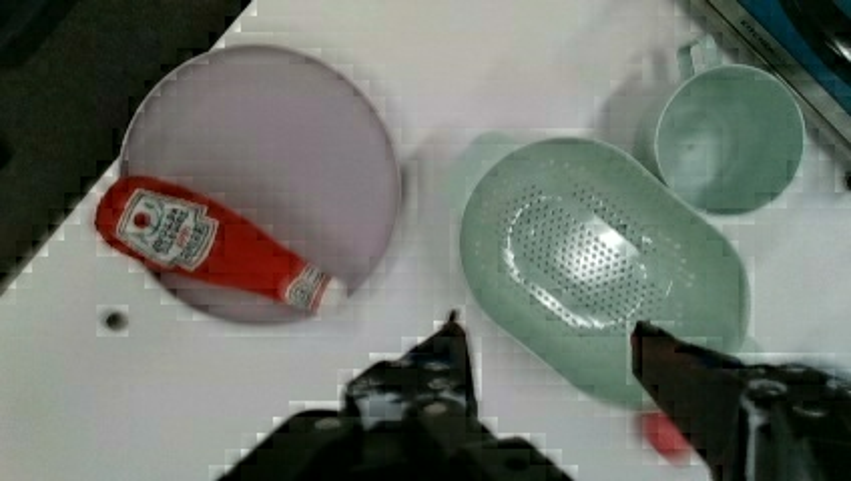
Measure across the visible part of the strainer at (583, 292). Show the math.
Actual size ≈ 17.1 cm
Opposite edges: (534, 351), (669, 192)
Apparent size = √((669 − 534)² + (351 − 192)²) = 209 px
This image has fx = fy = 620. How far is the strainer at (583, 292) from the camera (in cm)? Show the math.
Distance from the camera = focal length × actual size ÷ apparent size = 620 × 17.1 ÷ 209 = 50.7 cm
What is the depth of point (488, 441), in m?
0.096
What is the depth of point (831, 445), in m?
0.093
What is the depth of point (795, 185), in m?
0.588
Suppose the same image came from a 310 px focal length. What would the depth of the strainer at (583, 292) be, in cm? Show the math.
Distance from the camera = focal length × actual size ÷ apparent size = 310 × 17.1 ÷ 209 = 25.4 cm
